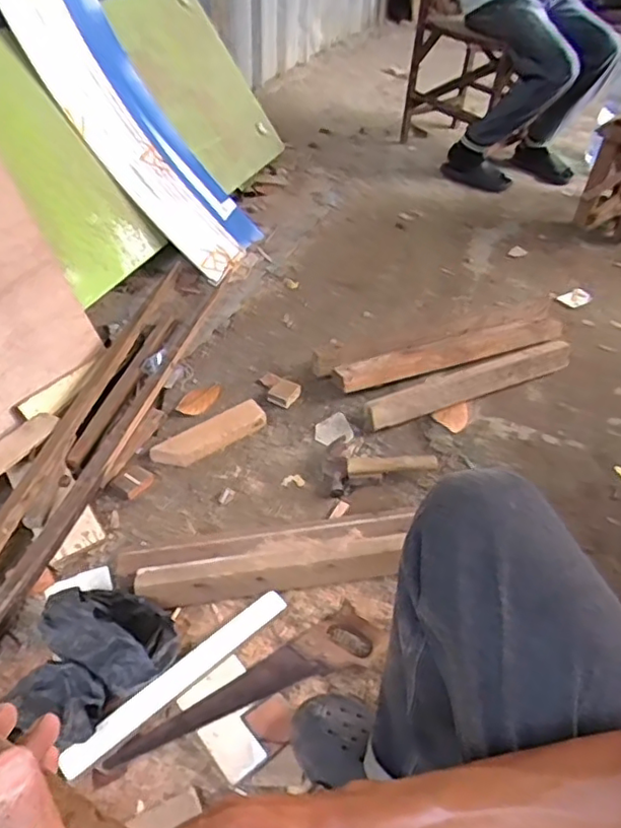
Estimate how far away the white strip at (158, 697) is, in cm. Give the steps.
Edges: (60, 772), (281, 597)
Actual span: about 39.7 cm
Span in the image = sqrt((281 - 60)^2 + (772 - 597)^2) = 282 px
Focal length: about 620 px
Distance from the camera = focal length * actual span / span in the image = 620 * 39.7 / 282 = 87.3 cm
